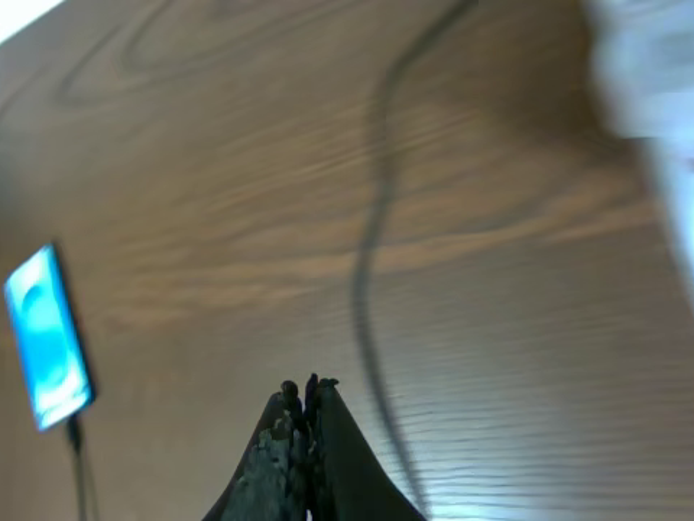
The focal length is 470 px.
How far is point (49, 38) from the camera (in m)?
0.487
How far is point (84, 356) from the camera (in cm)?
41.8
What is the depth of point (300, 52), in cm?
35.0
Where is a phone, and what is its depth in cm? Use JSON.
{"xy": [60, 390], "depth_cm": 41.5}
